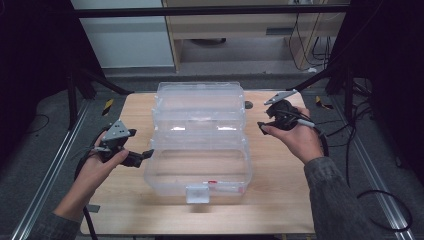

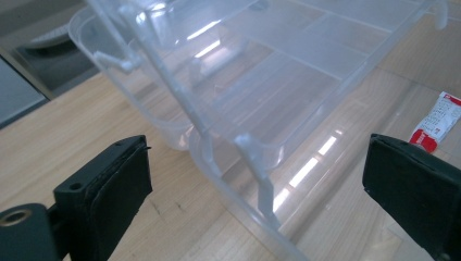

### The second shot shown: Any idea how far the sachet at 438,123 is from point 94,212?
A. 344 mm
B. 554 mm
A.

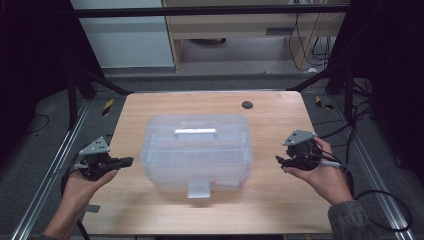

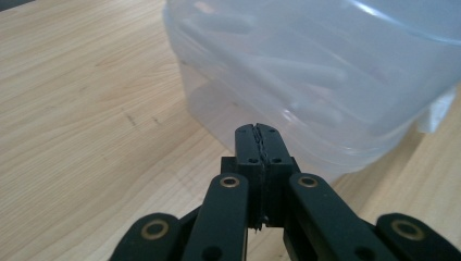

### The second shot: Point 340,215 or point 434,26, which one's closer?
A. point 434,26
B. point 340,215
B.

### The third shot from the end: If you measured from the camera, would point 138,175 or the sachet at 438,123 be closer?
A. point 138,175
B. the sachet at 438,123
A.

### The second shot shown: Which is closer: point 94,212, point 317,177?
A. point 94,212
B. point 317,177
A.

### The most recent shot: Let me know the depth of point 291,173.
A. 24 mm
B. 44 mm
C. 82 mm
C.

